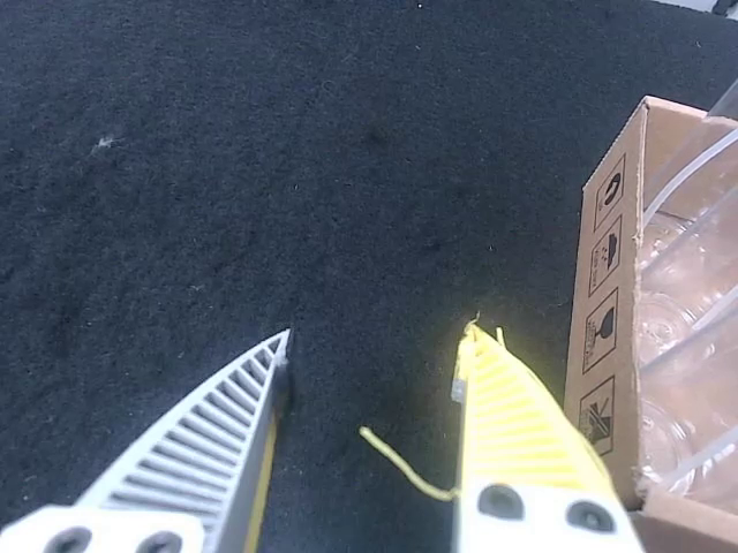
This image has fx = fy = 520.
larger camera distance the box wall at pixel x=605, y=300 or the point at x=554, y=23 = point at x=554, y=23
lens-to-point at x=634, y=166 distance (cm) = 18.6
depth of the point at x=117, y=522 (cm) = 6.3
camera depth of the point at x=114, y=378 (cm) = 17.6
distance between the point at x=554, y=23 and the point at x=384, y=491 (cm) = 28.7
the point at x=140, y=107 camera depth (cm) = 24.1
